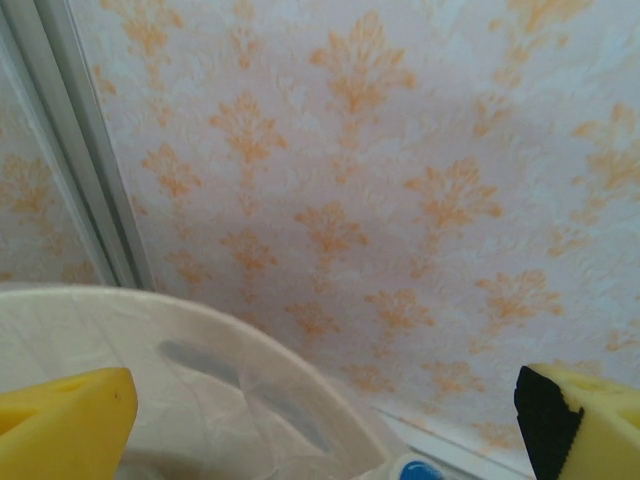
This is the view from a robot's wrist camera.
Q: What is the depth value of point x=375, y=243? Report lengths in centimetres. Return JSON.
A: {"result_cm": 29.4}
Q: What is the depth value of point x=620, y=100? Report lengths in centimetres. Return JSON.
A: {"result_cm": 17.9}
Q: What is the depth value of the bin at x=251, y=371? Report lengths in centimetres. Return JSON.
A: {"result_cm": 15.9}
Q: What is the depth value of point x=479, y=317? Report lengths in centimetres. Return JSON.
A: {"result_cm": 30.0}
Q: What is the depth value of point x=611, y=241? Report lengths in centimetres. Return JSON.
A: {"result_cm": 22.3}
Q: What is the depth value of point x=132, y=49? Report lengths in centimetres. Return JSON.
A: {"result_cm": 26.2}
